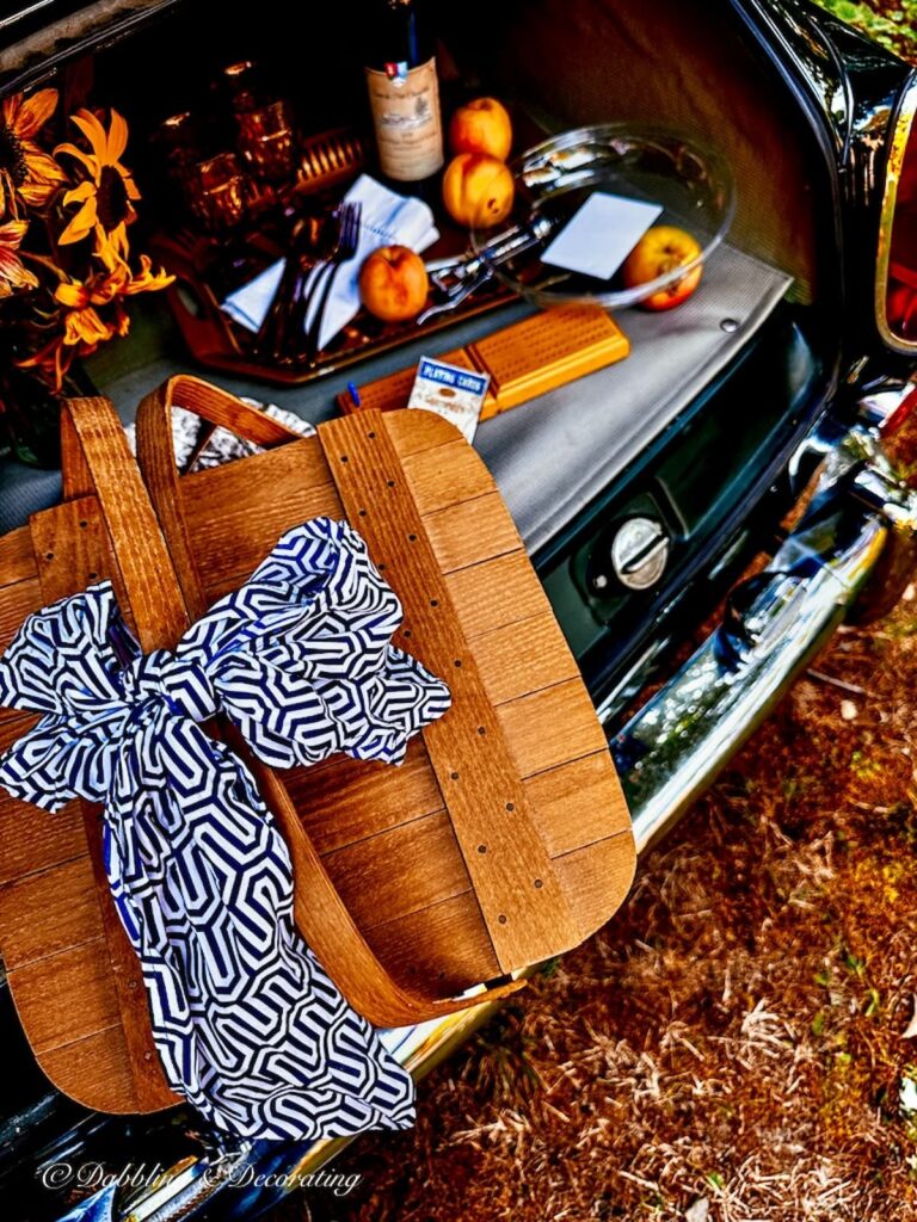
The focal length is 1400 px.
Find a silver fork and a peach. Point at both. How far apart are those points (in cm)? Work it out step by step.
Silver fork: pixel (332, 271), depth ≈ 121.4 cm
Peach: pixel (662, 261), depth ≈ 118.4 cm
Difference across the image ≈ 28.2 cm
Depth difference = 121.4 - 118.4 = 3.0 cm
Distance = sqrt(difference across the image^2 + depth difference^2) = sqrt(28.2^2 + 3.0^2) = 28.4 cm
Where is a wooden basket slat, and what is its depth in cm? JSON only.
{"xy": [471, 711], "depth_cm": 91.4}
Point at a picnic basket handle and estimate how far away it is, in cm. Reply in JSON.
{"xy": [308, 865], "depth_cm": 81.4}
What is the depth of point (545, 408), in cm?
114.8
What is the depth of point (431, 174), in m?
1.268
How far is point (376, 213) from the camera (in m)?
1.251
